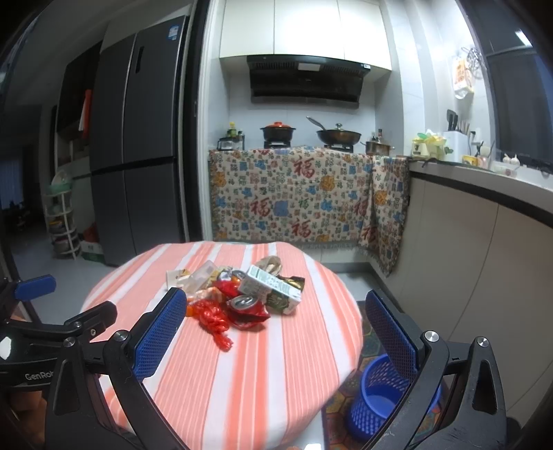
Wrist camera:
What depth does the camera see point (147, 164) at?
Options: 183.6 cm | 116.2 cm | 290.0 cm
116.2 cm
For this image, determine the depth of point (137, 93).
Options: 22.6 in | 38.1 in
38.1 in
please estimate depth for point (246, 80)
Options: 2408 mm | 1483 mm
1483 mm
